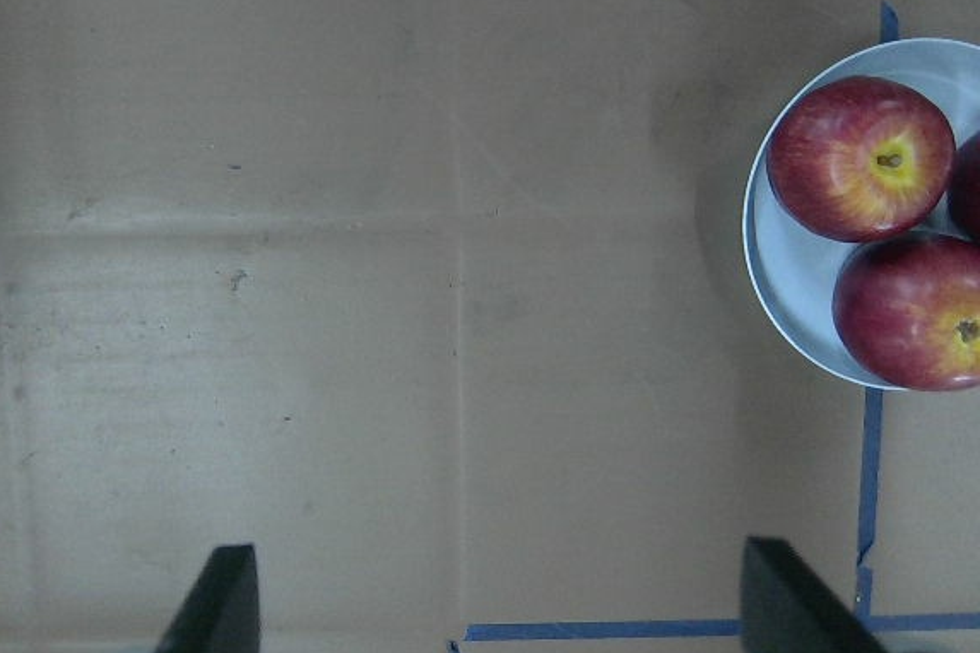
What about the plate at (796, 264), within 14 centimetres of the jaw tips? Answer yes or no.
no
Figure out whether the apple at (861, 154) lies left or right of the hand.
right
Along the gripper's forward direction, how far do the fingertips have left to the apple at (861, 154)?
about 20.8 centimetres
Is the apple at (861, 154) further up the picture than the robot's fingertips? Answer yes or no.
yes
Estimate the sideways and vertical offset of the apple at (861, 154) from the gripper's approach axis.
right by 17.7 centimetres, up by 9.1 centimetres
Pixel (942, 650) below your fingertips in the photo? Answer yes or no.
yes
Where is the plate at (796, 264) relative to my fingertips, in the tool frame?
right by 17.7 centimetres, up by 3.7 centimetres, forward by 26.9 centimetres
